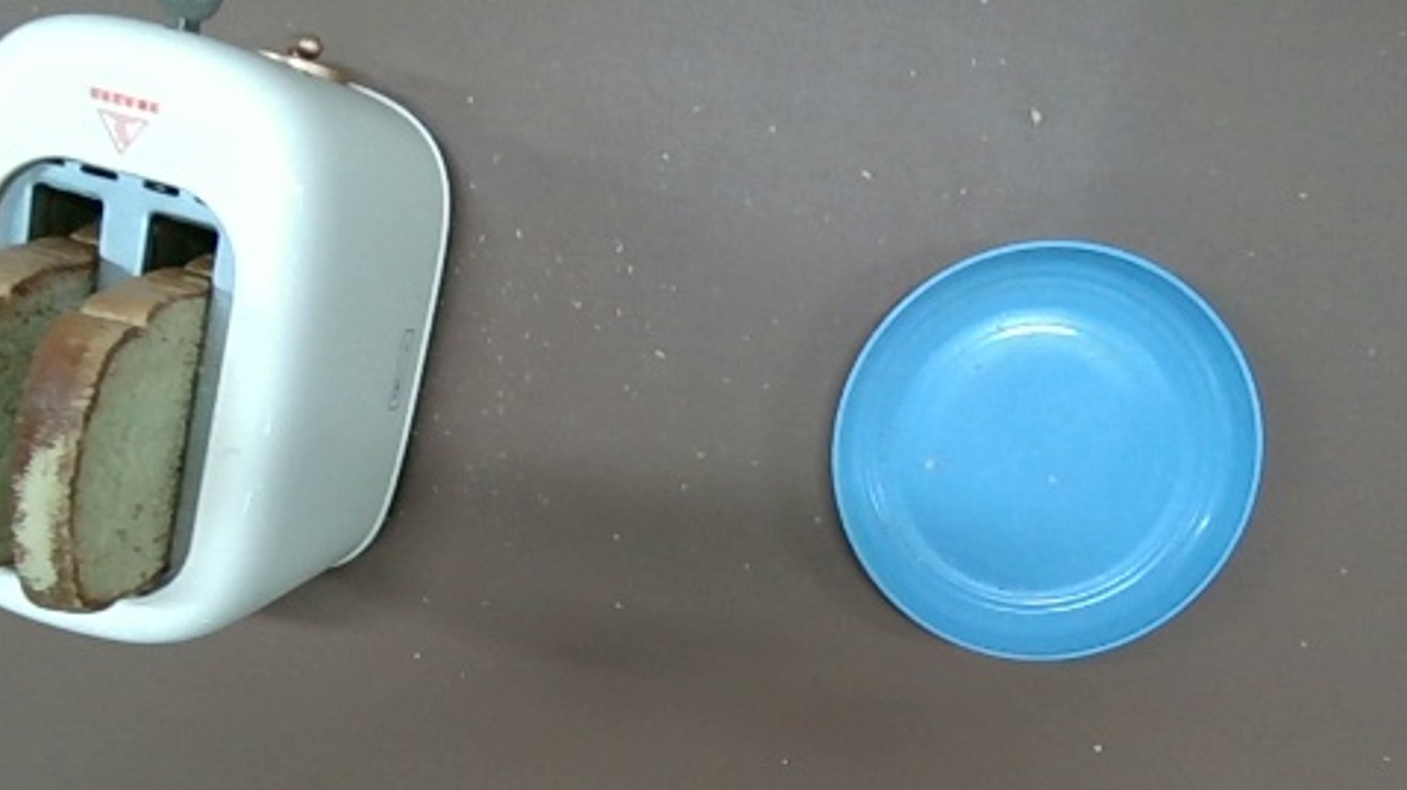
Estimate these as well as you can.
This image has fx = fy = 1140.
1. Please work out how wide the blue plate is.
About 198 mm
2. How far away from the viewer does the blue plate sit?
About 542 mm
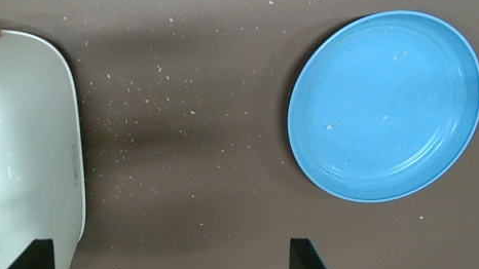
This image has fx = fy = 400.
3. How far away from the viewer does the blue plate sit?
About 403 mm
